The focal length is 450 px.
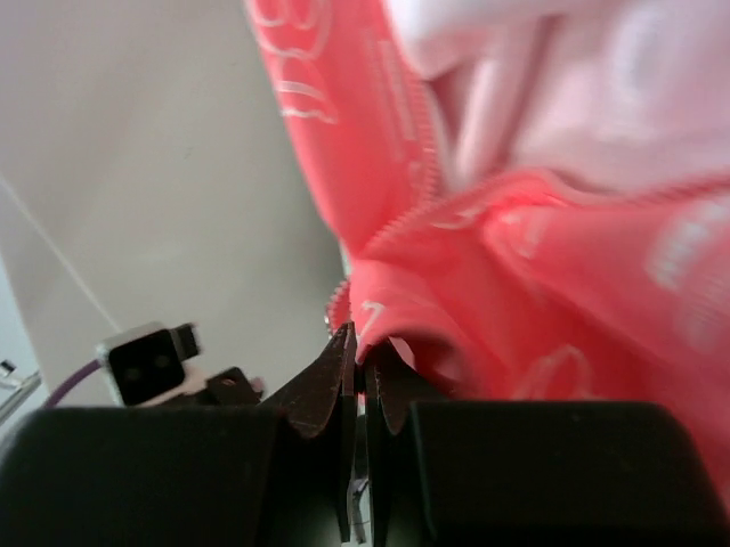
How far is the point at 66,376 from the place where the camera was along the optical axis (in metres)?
0.756

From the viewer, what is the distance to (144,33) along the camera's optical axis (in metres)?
0.619

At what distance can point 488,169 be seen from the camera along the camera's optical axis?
0.166m

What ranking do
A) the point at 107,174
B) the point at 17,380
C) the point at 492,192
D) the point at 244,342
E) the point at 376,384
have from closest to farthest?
the point at 376,384, the point at 492,192, the point at 107,174, the point at 244,342, the point at 17,380

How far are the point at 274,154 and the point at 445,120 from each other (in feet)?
1.850

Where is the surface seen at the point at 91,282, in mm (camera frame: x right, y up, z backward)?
(-404, -15, -669)

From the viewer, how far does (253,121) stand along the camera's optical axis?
2.239 feet

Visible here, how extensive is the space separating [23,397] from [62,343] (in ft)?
2.600

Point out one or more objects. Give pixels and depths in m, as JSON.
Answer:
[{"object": "zipper teeth", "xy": [429, 171], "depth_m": 0.182}]

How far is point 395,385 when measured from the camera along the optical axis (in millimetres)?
92

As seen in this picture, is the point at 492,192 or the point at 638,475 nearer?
the point at 638,475

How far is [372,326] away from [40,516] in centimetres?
9.3

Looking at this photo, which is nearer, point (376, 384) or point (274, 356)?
point (376, 384)

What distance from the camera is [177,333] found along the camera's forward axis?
29.5cm

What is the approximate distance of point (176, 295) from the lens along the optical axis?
2.339 feet

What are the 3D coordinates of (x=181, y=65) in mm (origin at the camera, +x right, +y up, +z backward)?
(-257, 297, -640)

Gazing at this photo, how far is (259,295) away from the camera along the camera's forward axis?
29.69 inches
